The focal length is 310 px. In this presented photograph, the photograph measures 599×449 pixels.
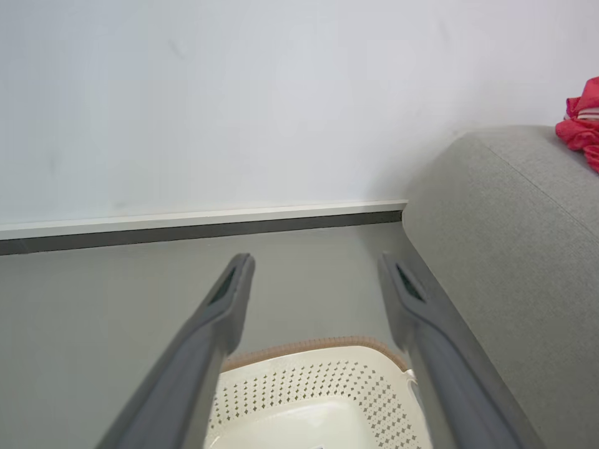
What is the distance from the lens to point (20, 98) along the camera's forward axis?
0.427m

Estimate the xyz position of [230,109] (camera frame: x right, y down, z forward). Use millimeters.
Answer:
(-114, -192, 518)

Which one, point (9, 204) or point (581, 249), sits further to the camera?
point (9, 204)

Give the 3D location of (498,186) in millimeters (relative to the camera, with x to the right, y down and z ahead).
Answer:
(293, -57, 438)

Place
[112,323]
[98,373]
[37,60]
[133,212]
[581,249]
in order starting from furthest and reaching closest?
[133,212], [112,323], [98,373], [37,60], [581,249]

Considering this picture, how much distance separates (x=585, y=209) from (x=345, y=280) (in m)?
0.417

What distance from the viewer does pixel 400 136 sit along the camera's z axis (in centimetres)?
64.5

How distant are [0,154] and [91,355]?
1.122 ft

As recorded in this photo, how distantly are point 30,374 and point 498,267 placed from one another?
708 mm

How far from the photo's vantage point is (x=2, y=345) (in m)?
0.462

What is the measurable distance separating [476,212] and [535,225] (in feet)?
0.280

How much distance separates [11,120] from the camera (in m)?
0.443

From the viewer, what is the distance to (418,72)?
55.6cm

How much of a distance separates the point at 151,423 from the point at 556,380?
0.481 metres

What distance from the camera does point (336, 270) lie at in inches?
26.49

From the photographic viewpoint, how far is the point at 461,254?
489mm

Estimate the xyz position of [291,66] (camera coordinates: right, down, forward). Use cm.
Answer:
(-1.3, -25.3, 49.5)

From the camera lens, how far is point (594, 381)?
0.310 meters

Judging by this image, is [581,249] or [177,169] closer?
[581,249]

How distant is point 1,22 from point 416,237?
694mm

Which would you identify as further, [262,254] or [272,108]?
[262,254]

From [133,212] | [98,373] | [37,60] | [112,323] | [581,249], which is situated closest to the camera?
[581,249]

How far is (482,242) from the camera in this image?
1.473 feet
